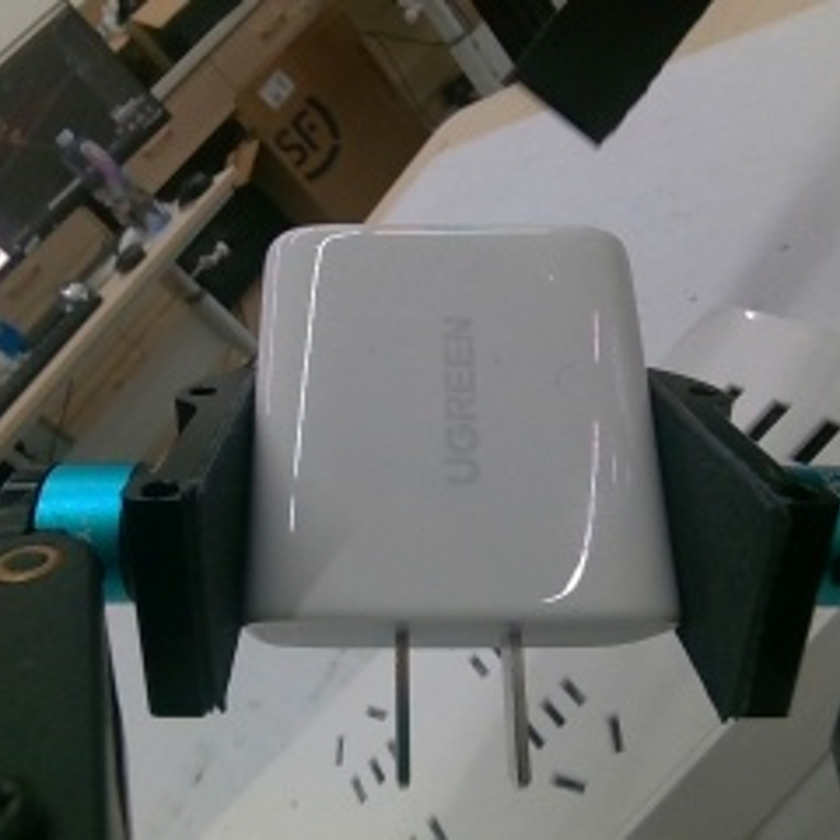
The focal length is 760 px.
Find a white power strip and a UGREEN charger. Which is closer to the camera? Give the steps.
White power strip: pixel (278, 768), depth ≈ 20.8 cm
UGREEN charger: pixel (456, 526), depth ≈ 7.9 cm
Depths: 7.9 < 20.8
Closer: UGREEN charger
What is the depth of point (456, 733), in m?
0.178
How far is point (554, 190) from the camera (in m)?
0.404
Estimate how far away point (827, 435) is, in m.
0.166
